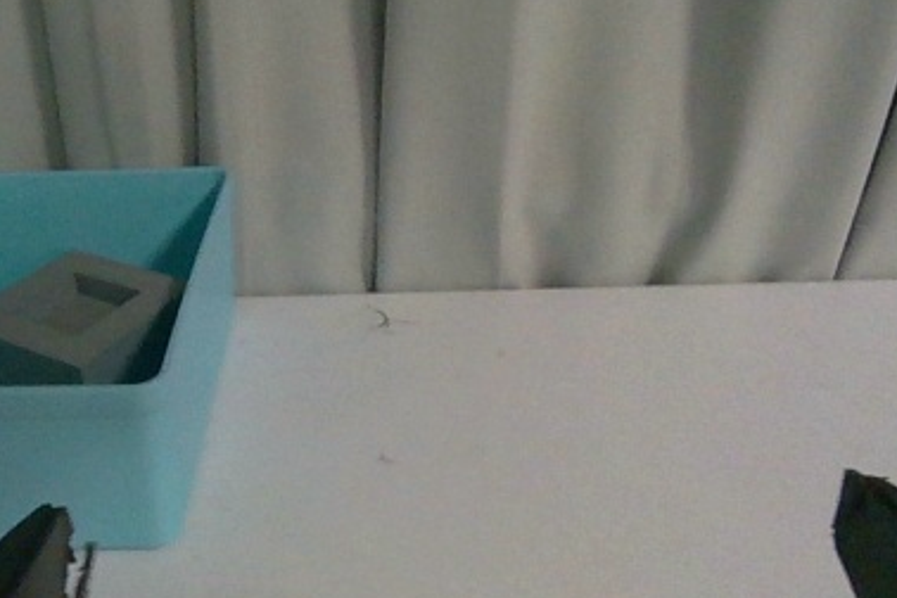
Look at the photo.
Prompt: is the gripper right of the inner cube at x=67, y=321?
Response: yes

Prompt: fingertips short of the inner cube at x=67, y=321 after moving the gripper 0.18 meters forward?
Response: yes

